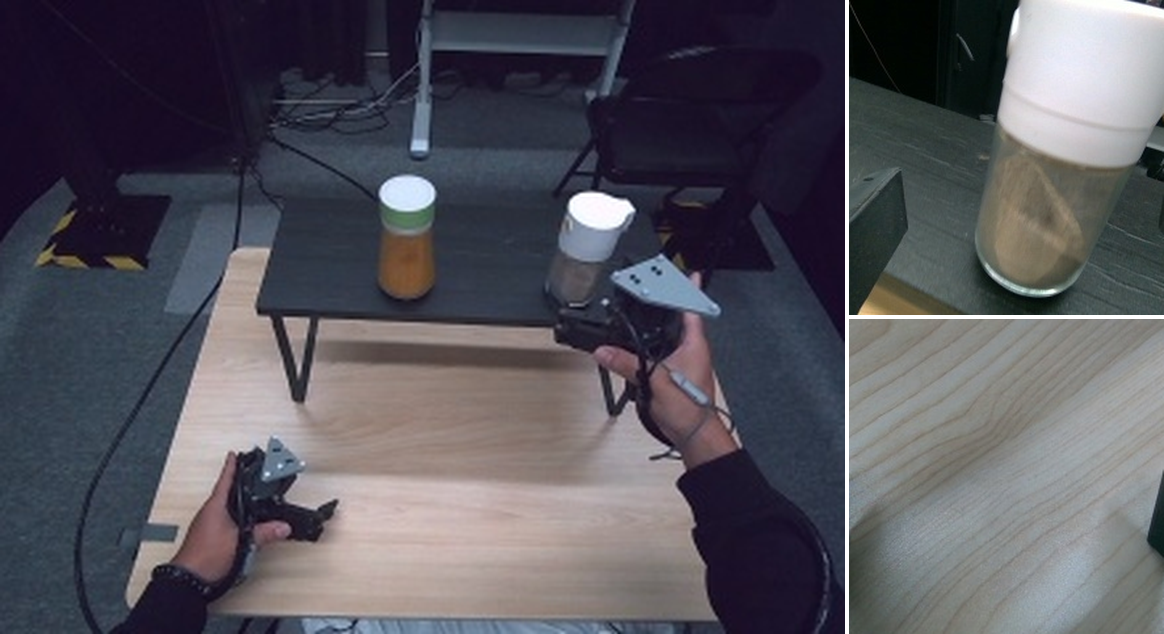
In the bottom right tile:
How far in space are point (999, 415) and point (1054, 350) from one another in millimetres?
42

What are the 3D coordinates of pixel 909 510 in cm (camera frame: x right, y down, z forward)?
(-3.1, 1.1, 9.8)

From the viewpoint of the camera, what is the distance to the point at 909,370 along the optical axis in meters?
0.123

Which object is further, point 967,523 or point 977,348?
point 977,348

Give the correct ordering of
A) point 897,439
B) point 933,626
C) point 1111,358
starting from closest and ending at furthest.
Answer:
point 933,626 → point 897,439 → point 1111,358

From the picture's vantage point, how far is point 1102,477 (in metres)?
0.111

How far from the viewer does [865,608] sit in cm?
8.4

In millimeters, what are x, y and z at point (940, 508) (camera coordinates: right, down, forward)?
(-21, 10, 100)

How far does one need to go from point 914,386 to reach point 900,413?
1.4cm

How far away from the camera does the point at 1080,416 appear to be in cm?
12.1

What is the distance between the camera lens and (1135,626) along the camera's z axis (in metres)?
0.091

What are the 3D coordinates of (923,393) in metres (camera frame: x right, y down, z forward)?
(-0.032, -0.032, 0.119)

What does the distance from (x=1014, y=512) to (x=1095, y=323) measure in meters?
0.097

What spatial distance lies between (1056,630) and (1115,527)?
0.121ft

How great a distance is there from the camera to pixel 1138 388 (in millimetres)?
130

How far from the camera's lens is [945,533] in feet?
0.316

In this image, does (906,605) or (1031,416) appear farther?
(1031,416)

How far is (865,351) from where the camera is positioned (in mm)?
126

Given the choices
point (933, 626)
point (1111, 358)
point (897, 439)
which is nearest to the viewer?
point (933, 626)

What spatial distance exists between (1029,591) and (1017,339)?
0.102m

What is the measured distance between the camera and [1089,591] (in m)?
0.094

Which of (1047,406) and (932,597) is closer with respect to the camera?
(932,597)

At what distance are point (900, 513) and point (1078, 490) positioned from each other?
0.059 metres
